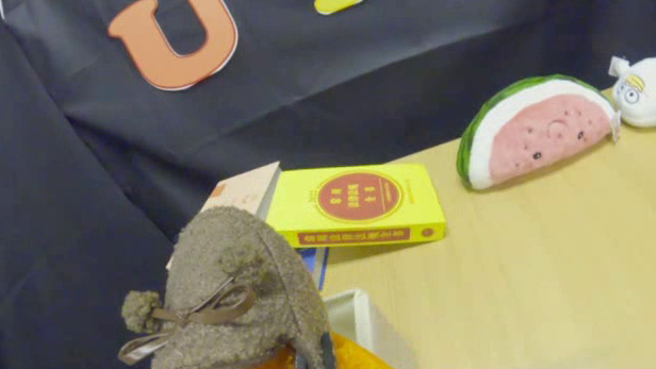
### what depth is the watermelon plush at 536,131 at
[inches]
18.1in

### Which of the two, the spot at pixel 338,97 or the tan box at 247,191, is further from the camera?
the spot at pixel 338,97

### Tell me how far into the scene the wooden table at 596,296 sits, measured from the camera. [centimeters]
28.5cm

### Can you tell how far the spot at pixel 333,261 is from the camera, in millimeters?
555mm

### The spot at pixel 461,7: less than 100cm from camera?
yes

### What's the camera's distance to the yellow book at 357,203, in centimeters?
52.4cm

